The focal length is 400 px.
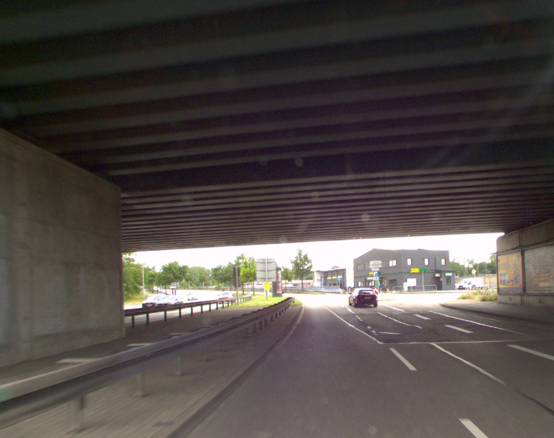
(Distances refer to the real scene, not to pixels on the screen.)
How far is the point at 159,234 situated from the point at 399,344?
18.5 m

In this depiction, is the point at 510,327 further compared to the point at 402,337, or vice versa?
the point at 510,327

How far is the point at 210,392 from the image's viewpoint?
17.9ft

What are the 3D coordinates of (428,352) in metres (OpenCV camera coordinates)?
(3.70, 3.13, 8.92)

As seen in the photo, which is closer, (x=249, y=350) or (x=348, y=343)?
(x=249, y=350)

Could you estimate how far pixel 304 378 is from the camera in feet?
21.7

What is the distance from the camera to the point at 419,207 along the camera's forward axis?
1849 cm

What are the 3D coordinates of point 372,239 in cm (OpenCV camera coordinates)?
(730, 147, 2945)

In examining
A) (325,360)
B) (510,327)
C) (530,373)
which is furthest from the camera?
(510,327)

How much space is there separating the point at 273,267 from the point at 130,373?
4743 cm

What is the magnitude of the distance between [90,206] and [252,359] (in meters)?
6.58

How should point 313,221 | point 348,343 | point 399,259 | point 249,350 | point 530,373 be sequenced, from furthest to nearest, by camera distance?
1. point 399,259
2. point 313,221
3. point 348,343
4. point 249,350
5. point 530,373

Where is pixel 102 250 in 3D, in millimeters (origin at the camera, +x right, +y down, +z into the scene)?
(-4856, 949, 12191)

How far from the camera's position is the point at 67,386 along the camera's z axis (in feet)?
11.6

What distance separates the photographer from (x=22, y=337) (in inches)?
352

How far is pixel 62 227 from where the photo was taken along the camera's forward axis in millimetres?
10604

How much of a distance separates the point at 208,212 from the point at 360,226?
9165 millimetres

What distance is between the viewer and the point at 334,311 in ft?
83.0

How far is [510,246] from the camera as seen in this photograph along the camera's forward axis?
24.7 metres

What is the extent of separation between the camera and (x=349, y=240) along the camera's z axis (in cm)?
2966

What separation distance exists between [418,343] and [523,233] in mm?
16909

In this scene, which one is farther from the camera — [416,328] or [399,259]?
[399,259]

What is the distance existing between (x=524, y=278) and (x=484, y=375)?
19.9 metres
